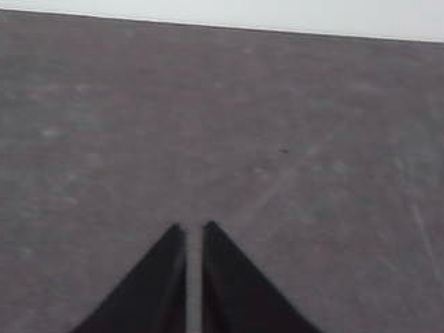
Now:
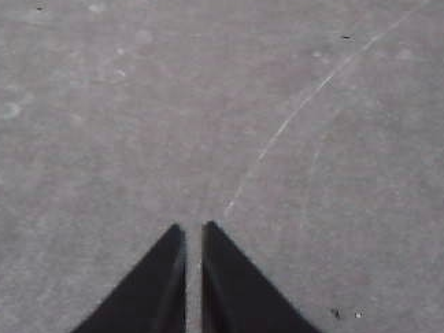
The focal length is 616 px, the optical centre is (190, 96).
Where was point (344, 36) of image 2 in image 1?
[283, 150]
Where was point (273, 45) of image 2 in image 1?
[216, 164]
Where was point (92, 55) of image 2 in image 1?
[44, 183]
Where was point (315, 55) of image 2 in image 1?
[256, 171]
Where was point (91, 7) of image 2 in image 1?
[44, 132]
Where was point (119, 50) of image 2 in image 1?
[70, 175]
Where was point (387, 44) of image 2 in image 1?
[322, 157]
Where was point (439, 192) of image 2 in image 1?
[368, 309]
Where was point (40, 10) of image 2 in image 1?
out of view
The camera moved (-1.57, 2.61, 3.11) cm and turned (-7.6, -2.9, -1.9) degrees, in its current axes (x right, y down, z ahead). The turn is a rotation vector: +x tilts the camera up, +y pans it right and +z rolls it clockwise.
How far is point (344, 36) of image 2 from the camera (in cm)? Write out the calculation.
Match in image 1: (283, 150)
Lens distortion: small
Corrected for the turn = (283, 150) rotated by (7.6, 2.9, 1.9) degrees = (314, 72)
Shift in y = 72 - 36 = 36 px
Pixels from centre = 72 - 96 = -24 px
Depth = (focal length * move down - pixels from centre * move ahead) / shift = (616 * 2.61 - (-24) * 3.11) / 36 = (1607.76 - (-74.64)) / 36 = 1682.4 / 36 = 46.7 cm
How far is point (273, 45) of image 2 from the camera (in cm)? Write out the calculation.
Match in image 1: (216, 164)
Lens distortion: small
Corrected for the turn = (216, 164) rotated by (7.6, 2.9, 1.9) degrees = (246, 83)
Shift in y = 83 - 45 = 38 px
Pixels from centre = 83 - 96 = -13 px
Depth = (focal length * move down - pixels from centre * move ahead) / shift = (616 * 2.61 - (-13) * 3.11) / 38 = (1607.76 - (-40.43)) / 38 = 1648.19 / 38 = 43.4 cm
